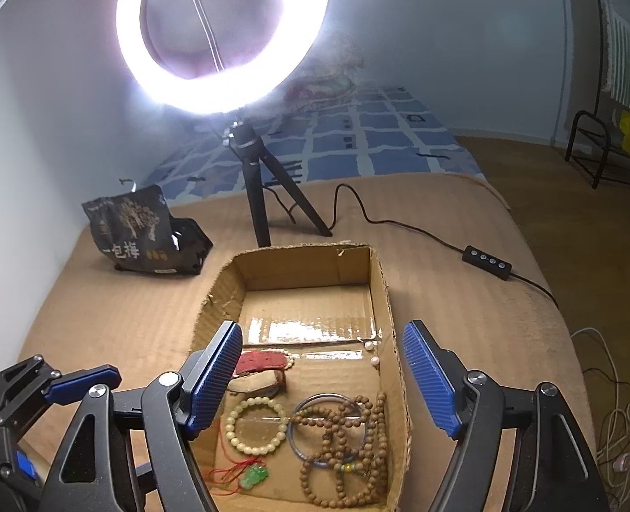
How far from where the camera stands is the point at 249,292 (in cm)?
33.1

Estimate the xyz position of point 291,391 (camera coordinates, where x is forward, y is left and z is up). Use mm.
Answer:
(236, 24, -130)

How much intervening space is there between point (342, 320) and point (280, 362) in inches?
3.55

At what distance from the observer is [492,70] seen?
101.2 centimetres

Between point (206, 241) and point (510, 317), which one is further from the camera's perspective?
point (206, 241)

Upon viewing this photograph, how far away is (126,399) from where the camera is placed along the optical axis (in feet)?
0.198

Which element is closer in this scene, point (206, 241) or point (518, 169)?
point (206, 241)

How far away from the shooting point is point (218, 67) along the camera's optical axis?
21.1 cm

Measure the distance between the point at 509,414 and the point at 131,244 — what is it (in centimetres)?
48.2

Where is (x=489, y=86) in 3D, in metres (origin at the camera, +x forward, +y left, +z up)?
(1.090, -1.004, 0.982)

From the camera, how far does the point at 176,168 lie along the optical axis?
2.528 feet

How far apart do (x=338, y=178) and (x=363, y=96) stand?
78.9 centimetres

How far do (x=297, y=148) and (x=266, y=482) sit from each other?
70.6 cm

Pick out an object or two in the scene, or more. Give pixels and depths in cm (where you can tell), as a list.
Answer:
- shallow cardboard box [385, 313]: 22.8 cm
- cream bead bracelet [256, 422]
- blue bangle [302, 448]
- red-strap watch [258, 363]: 20.5 cm
- black tripod [254, 189]: 30.3 cm
- black snack bag [139, 233]: 35.4 cm

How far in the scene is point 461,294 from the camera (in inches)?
11.09

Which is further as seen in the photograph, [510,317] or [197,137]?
[197,137]

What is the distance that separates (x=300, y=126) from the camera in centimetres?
81.5

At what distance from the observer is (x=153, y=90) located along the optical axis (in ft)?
0.768
